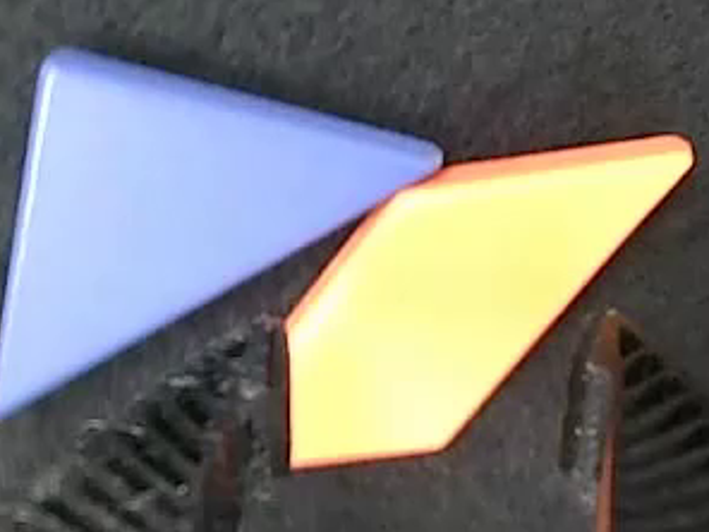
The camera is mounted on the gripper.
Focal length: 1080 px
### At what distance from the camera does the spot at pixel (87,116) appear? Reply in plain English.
In this image, the depth of the spot at pixel (87,116) is roughly 5.0 inches.

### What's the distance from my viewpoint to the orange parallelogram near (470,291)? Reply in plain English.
The camera depth at the orange parallelogram near (470,291) is 5.4 inches.

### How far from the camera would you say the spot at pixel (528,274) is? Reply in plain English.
From the lens, the spot at pixel (528,274) is about 5.4 inches away.

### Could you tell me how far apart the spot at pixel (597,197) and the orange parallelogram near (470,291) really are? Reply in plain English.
The distance of the spot at pixel (597,197) from the orange parallelogram near (470,291) is about 0.8 inches.

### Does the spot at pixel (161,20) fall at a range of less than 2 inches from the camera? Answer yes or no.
no

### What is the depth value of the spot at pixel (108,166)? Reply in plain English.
The depth of the spot at pixel (108,166) is 5.1 inches.

